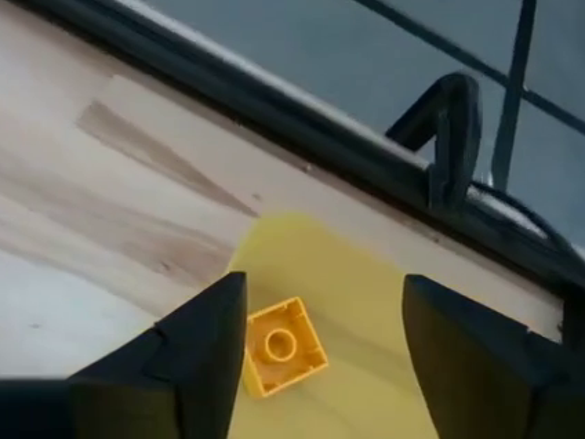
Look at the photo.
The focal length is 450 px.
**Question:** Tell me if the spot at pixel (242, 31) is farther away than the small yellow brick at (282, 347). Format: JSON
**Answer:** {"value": true}

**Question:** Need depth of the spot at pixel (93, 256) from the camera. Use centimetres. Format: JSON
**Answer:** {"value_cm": 20.0}

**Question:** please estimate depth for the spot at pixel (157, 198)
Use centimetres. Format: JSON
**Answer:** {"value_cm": 22.1}

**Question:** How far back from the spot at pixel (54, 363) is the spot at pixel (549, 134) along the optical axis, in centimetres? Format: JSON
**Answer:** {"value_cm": 158.5}

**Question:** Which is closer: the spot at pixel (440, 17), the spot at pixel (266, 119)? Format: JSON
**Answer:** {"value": "spot at pixel (266, 119)"}

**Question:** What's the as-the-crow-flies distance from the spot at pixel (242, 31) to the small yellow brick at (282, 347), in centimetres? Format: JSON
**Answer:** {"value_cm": 145.0}

